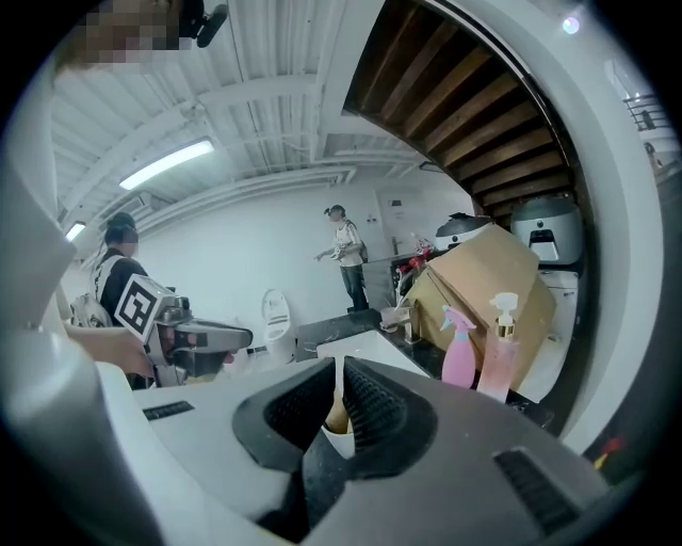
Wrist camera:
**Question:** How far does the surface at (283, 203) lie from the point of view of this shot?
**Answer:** 237.8 centimetres.

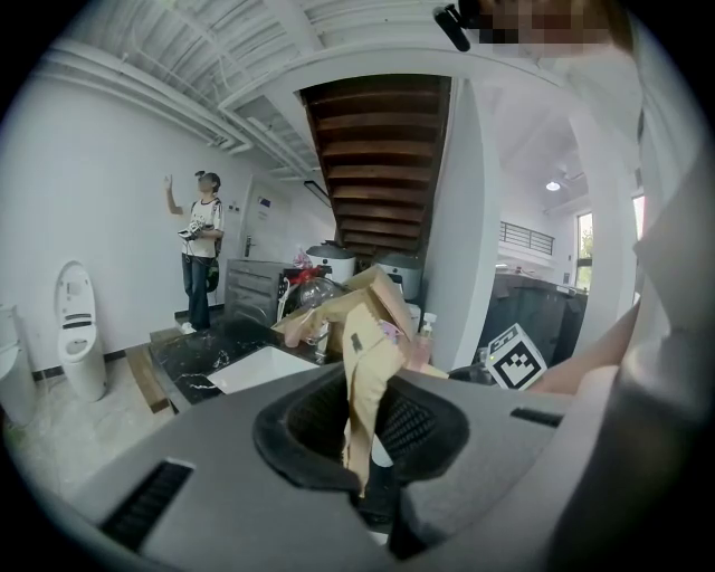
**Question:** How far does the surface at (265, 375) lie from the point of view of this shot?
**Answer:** 57.6 centimetres.

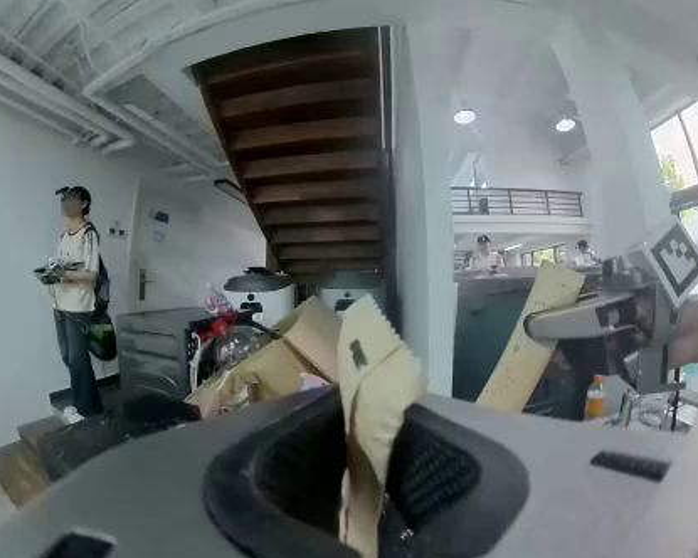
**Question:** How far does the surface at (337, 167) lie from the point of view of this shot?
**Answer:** 196.4 centimetres.

